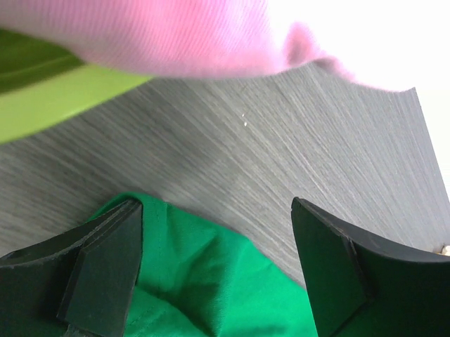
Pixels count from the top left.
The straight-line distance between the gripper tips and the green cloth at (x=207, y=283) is 6.7 cm.
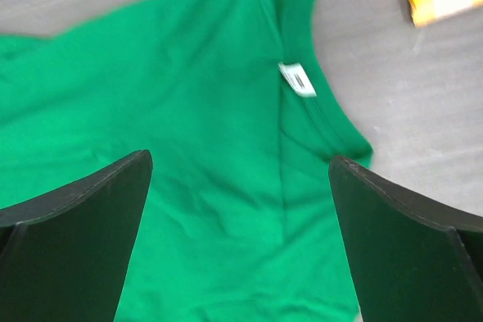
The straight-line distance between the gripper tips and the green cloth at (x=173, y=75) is 16.1 cm.
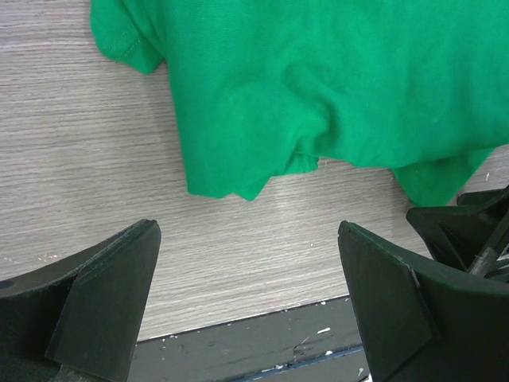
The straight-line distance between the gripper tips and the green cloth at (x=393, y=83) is 17.1 cm.
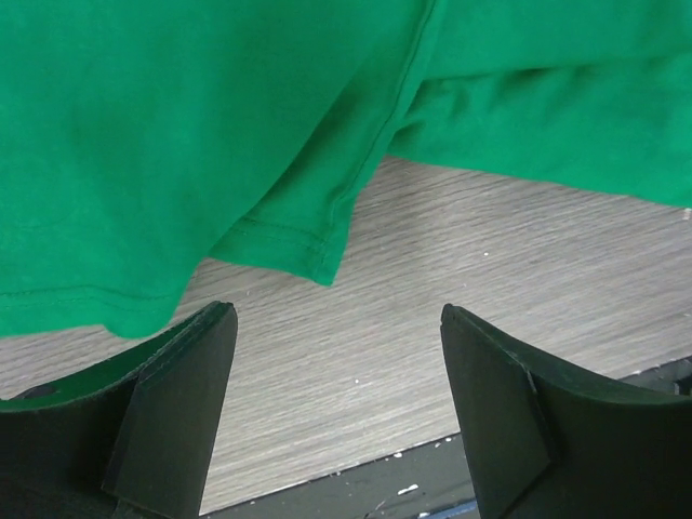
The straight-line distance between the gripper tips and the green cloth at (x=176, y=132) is 9.0 cm.
